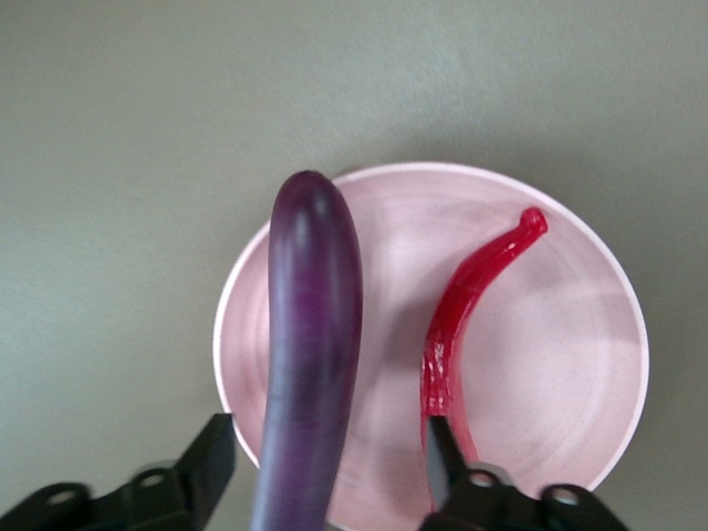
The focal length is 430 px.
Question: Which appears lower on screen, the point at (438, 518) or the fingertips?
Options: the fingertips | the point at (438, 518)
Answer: the point at (438, 518)

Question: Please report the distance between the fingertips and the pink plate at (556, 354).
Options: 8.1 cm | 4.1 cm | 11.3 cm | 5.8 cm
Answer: 11.3 cm

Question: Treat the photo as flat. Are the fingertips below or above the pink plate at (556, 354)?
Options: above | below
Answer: below

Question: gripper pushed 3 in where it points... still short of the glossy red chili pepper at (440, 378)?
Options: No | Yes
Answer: No

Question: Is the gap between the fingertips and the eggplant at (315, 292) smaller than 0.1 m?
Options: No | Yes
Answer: Yes

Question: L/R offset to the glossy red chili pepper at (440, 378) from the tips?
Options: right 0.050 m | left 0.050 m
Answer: right 0.050 m

